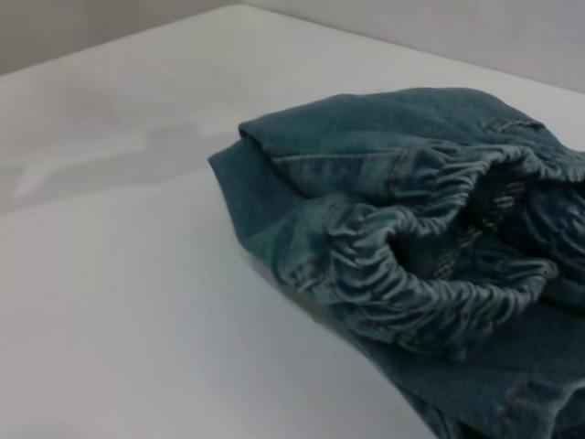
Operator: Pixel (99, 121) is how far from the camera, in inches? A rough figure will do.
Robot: Approximately 22 in
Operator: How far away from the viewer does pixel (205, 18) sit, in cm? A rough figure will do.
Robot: Approximately 82 cm
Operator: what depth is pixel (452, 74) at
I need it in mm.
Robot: Approximately 520 mm
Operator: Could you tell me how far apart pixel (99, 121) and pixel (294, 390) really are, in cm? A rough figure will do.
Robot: Approximately 40 cm
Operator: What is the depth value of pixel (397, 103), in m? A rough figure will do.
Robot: Approximately 0.31 m
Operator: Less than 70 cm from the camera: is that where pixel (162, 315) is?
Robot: Yes
